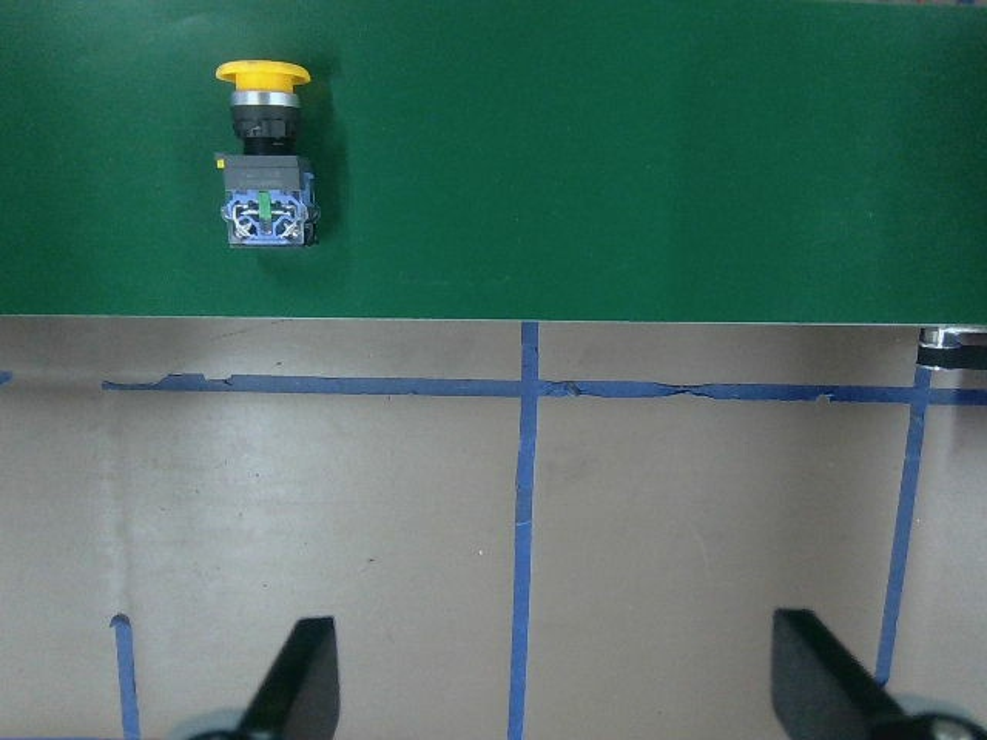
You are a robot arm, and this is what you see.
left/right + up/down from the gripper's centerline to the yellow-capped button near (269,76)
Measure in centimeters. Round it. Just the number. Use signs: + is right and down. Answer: -11, -17
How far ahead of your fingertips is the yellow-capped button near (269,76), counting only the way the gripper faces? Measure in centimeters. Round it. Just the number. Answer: 16
